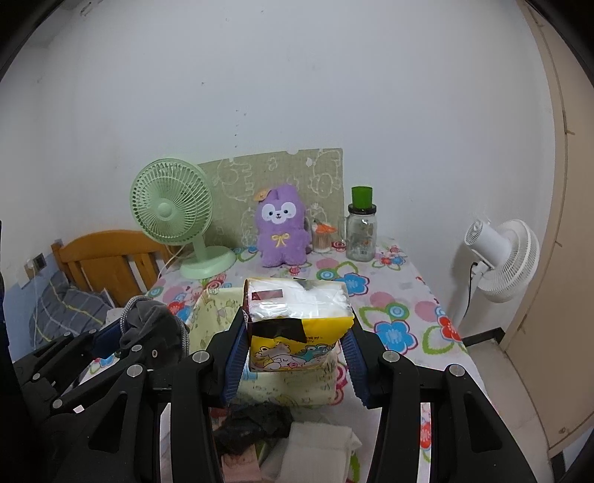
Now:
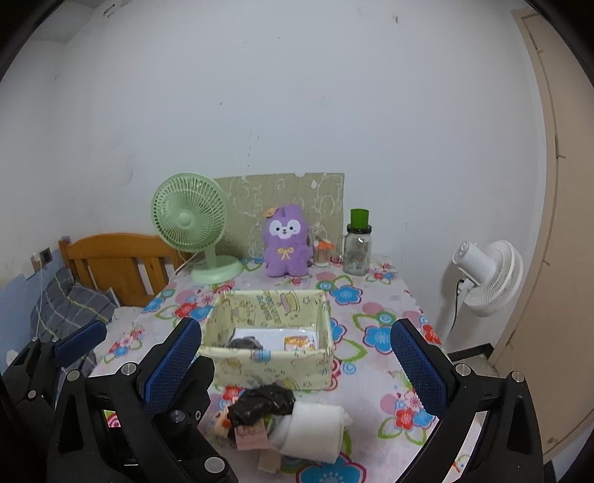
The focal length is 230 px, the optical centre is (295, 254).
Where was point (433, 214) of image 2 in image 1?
[442, 191]
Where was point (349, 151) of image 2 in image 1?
[346, 124]
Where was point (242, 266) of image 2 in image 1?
[235, 256]
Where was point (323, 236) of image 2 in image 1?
[322, 219]
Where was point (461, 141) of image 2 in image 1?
[467, 112]
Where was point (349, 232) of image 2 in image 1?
[351, 213]
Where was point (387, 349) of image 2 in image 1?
[400, 349]
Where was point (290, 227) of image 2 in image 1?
[285, 211]
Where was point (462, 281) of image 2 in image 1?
[476, 263]
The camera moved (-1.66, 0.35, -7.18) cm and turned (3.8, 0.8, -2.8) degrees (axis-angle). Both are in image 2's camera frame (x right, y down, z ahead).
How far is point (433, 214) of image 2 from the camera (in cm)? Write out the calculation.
Same point in image 1: (442, 191)
Lens distortion: too large to triangulate
Estimated depth: about 70.0 cm
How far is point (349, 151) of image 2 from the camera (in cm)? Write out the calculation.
Same point in image 1: (346, 124)
Lens distortion: too large to triangulate
Estimated depth: about 64.5 cm
